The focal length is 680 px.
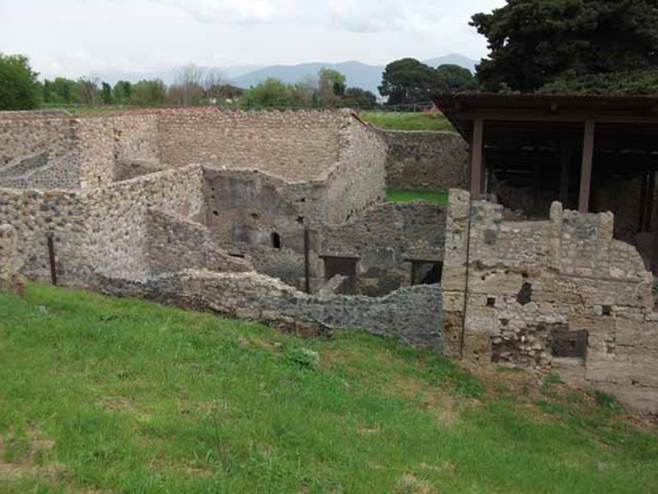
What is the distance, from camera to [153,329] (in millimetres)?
11289

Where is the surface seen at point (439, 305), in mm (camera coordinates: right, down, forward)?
(2107, 1124, 13047)

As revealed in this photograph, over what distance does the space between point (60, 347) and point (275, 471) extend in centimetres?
436

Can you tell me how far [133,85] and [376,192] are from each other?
56386mm

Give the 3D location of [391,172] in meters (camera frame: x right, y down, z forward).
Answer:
(3.10, -3.74, 34.12)

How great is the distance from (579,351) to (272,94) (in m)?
57.1

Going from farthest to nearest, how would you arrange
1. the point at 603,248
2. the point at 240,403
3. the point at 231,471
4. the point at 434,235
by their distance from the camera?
the point at 434,235, the point at 603,248, the point at 240,403, the point at 231,471

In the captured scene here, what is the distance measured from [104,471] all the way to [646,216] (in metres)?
16.3

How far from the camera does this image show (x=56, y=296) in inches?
517

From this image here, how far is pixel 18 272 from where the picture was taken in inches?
572

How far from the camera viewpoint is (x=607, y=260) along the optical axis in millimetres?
11680

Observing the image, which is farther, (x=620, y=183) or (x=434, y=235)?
(x=620, y=183)

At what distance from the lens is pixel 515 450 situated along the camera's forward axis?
9.48m

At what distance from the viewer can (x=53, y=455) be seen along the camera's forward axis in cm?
612

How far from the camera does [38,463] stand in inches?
237

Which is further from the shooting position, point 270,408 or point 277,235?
point 277,235

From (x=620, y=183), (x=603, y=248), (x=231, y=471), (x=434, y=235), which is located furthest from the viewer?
(x=620, y=183)

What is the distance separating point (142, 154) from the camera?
22.4 meters

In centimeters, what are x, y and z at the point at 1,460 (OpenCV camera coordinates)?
(-288, 187, 600)

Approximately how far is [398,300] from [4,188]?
876 centimetres

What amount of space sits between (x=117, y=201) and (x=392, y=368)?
7229 mm

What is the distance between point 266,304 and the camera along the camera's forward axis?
13977 mm

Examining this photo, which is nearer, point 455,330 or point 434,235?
point 455,330
